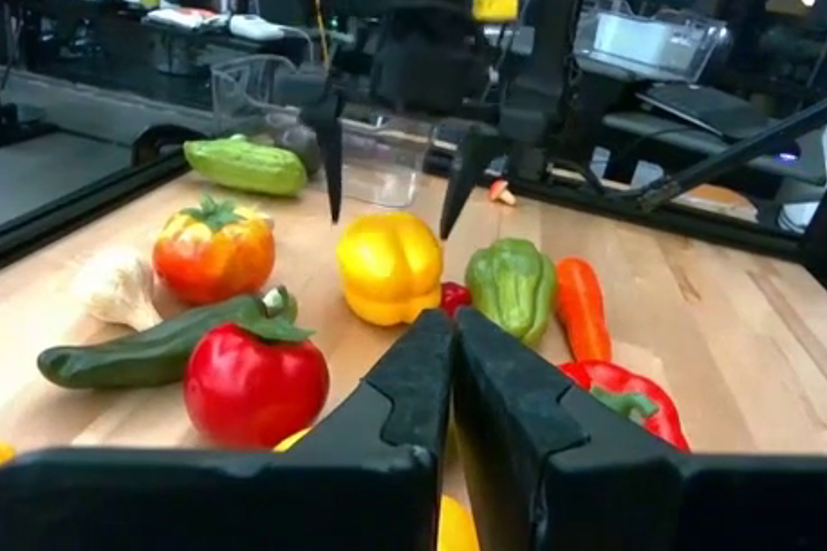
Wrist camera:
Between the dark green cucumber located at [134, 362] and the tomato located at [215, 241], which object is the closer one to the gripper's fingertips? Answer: dark green cucumber
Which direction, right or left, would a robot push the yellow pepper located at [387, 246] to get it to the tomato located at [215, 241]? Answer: left
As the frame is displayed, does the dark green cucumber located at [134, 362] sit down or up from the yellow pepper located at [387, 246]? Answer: down
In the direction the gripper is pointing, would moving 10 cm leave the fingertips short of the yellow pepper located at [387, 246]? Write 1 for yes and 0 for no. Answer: 1
